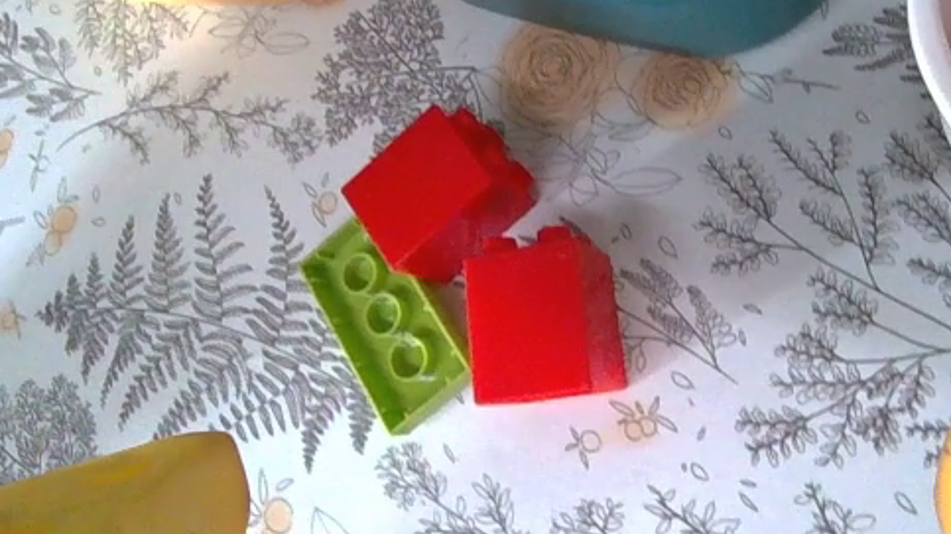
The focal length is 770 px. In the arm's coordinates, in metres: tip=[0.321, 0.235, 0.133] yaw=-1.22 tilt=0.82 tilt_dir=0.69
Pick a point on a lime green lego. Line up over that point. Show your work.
Lime green lego: at (408, 357)
Where the gripper would land: (739, 445)
Offset right in the image ≈ -0.094 m
Offset up in the image ≈ 0.026 m
Image right, in the arm's axes = (cos(yaw), sin(yaw)) = (cos(-1.22), sin(-1.22)) = (0.344, -0.939)
Image up, in the arm's axes = (-sin(yaw), cos(yaw)) = (0.939, 0.344)
Move = offset right × image right + offset up × image up = -0.094 × (0.344, -0.939) + 0.026 × (0.939, 0.344) = (-0.008, 0.097) m
Goal = tip + move = (0.321, 0.235) + (-0.008, 0.097) = (0.313, 0.332) m
Length of the move = √((-0.008)² + 0.097²) = 0.097 m
Lined up before the move (within 0.02 m)? 0.097 ≥ 0.02, so no
